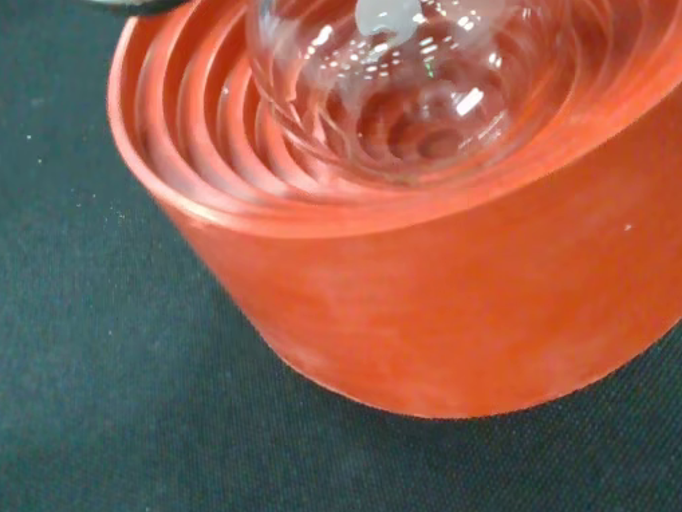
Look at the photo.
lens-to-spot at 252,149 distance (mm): 134
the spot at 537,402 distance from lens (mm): 128
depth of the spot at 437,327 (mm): 110
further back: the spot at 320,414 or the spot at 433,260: spot at 320,414
